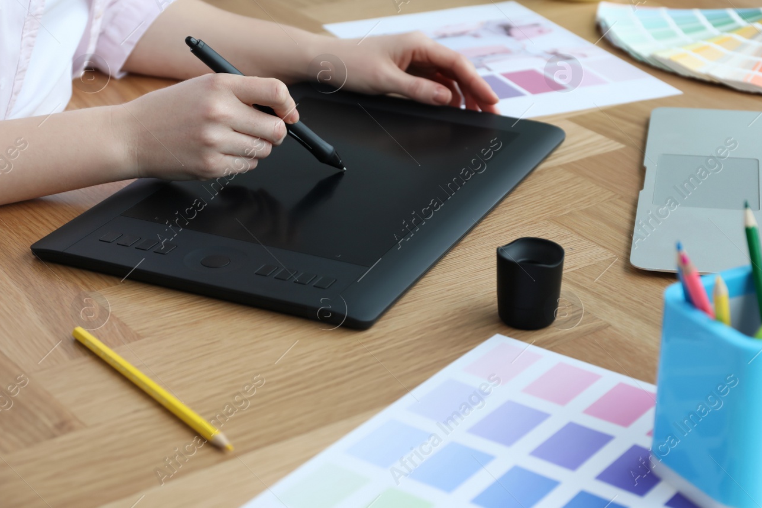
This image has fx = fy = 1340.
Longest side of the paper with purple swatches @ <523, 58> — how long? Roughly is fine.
0.36 m
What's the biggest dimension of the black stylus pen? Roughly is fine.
0.16 m
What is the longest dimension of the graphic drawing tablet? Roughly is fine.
0.39 m
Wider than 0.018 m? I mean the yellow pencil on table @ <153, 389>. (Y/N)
N
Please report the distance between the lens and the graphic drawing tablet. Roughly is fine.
0.98 m
